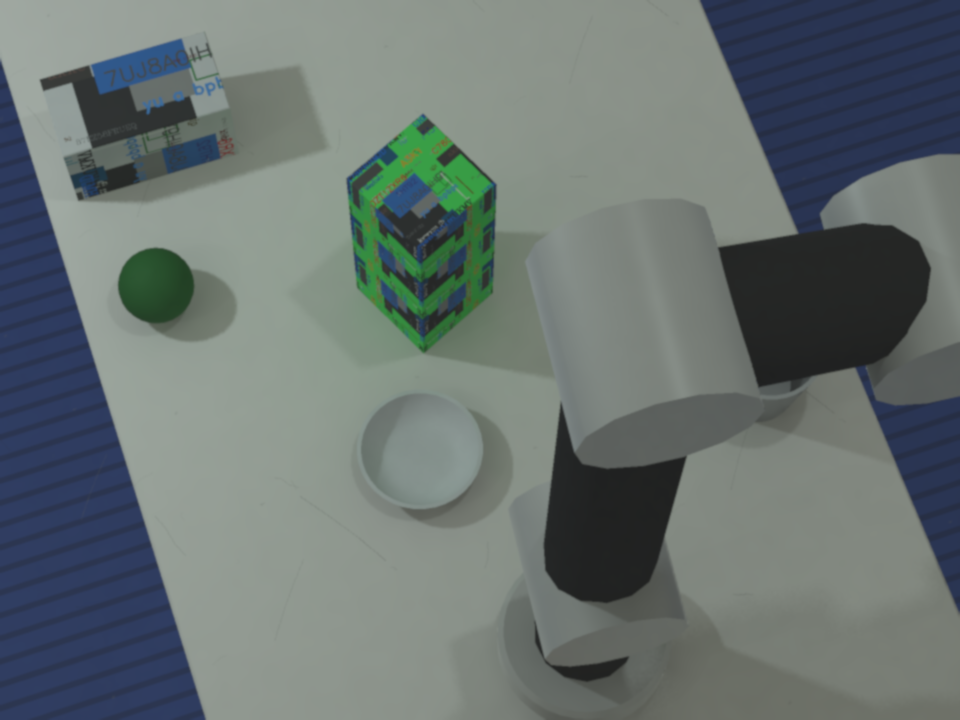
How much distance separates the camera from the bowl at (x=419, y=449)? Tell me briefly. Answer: Close to 5.9 feet.
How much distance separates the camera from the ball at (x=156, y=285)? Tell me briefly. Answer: Close to 5.9 feet.
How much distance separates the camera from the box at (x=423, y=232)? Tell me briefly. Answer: Close to 5.4 feet.
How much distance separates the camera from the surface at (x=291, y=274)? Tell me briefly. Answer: Close to 6.1 feet.
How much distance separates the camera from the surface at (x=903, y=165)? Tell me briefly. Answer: Close to 4.2 feet.
